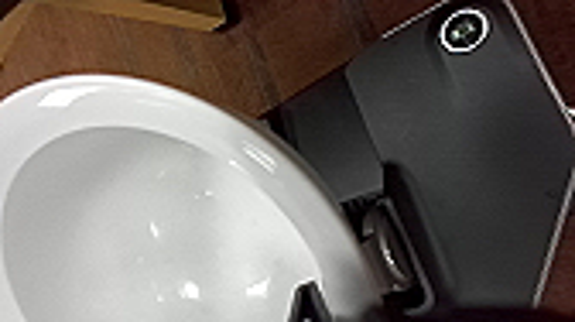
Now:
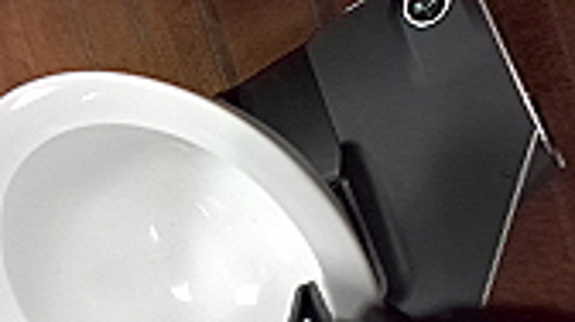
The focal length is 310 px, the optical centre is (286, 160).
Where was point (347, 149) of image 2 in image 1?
[389, 168]
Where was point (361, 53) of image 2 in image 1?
[399, 78]
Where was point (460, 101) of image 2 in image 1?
[501, 123]
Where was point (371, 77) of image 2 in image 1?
[410, 101]
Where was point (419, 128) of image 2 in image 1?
[460, 150]
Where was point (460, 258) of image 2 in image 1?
[506, 274]
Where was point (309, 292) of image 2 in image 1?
on the gripper
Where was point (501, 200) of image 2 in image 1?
[547, 219]
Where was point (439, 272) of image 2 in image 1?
[486, 287]
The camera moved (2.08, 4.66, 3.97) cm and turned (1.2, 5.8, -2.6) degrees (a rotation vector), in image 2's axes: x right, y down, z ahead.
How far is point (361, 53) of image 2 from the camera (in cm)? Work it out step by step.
Same point in image 1: (399, 78)
Lens distortion: small
Without the rotation = (399, 78) rotated by (-1.2, -5.8, 2.6) degrees = (367, 92)
Disparity in y = 92 - 53 = 39 px
Pixels from centre = 92 - 160 = -68 px
Depth = (focal length × move down - pixels from centre × move ahead) / disparity = (310 × 4.66 - (-68) × 3.97) / 39 = (1444.6 - (-269.96)) / 39 = 1714.56 / 39 = 44.0 cm
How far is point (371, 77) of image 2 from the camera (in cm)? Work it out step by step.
Same point in image 1: (410, 101)
Lens distortion: small
Without the rotation = (410, 101) rotated by (-1.2, -5.8, 2.6) degrees = (377, 114)
Disparity in y = 114 - 77 = 37 px
Pixels from centre = 114 - 160 = -46 px
Depth = (focal length × move down - pixels from centre × move ahead) / disparity = (310 × 4.66 - (-46) × 3.97) / 37 = (1444.6 - (-182.62)) / 37 = 1627.22 / 37 = 44.0 cm
